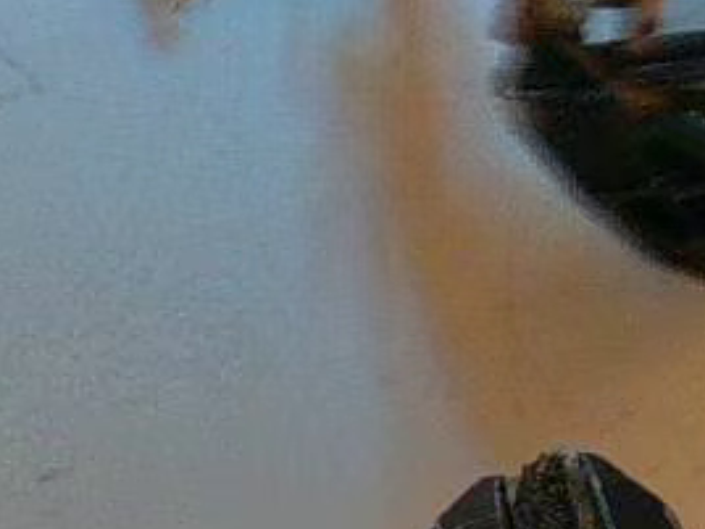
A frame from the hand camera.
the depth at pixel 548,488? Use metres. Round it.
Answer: Pixel 548,488 sits about 0.09 metres away.
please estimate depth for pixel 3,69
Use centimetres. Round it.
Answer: Somewhere near 16 centimetres.
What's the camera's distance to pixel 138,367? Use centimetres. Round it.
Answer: Approximately 18 centimetres.
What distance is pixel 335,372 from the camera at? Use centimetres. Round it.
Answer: It's roughly 20 centimetres from the lens.
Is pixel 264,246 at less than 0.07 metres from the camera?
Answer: No.
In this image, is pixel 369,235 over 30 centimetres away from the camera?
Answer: No.
